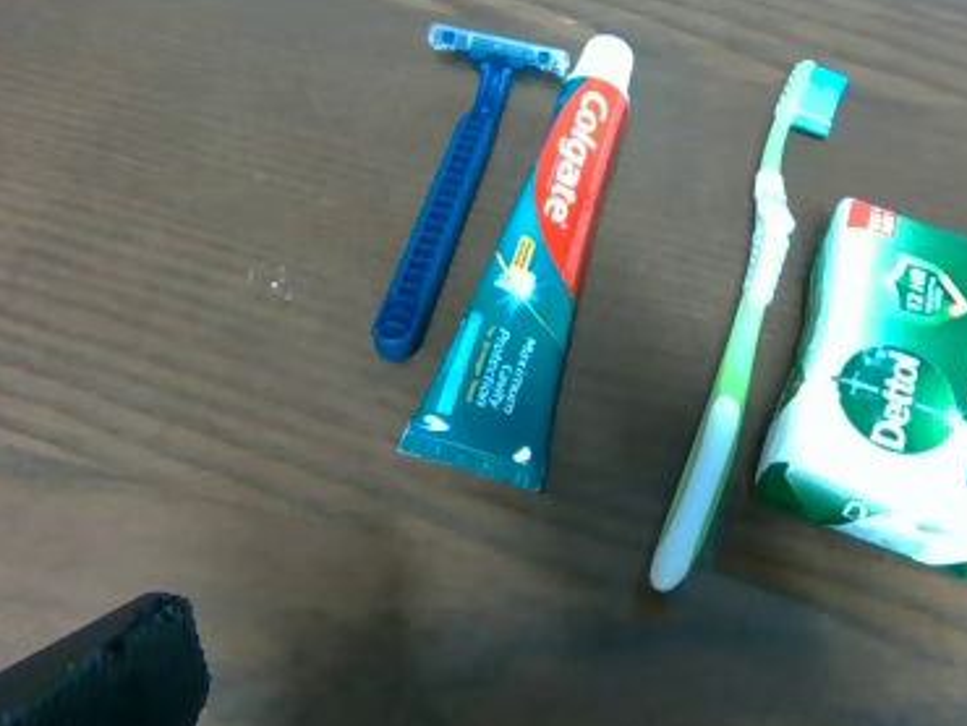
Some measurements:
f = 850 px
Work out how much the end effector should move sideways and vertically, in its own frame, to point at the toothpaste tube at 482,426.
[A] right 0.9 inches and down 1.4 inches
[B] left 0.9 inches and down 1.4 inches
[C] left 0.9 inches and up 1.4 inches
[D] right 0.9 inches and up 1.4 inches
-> [B]
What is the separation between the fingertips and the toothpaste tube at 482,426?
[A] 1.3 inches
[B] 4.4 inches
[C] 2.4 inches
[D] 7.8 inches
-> [B]
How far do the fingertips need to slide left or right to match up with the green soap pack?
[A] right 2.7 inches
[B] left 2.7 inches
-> [A]
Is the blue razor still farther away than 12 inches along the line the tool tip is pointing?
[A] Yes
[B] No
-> [B]
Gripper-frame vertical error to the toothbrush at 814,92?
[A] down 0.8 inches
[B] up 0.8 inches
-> [B]
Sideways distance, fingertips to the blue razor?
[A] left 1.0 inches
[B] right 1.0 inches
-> [A]
